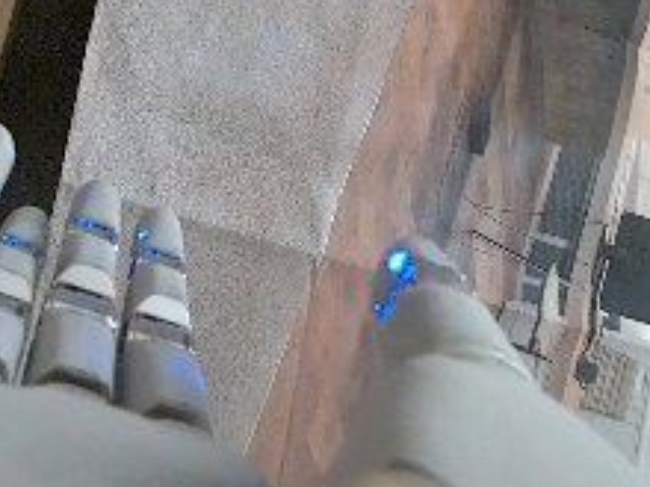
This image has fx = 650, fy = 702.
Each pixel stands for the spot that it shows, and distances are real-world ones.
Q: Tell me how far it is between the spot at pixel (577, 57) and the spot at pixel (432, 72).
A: Looks like 12.4 cm.
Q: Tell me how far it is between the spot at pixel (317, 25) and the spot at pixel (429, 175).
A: Looks like 13.6 cm.
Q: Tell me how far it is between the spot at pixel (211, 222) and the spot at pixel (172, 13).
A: Looks like 14.4 cm.
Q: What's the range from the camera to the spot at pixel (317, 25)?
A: Maybe 49.6 cm.
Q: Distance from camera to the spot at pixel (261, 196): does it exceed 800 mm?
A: No
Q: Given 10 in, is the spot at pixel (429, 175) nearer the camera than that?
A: No
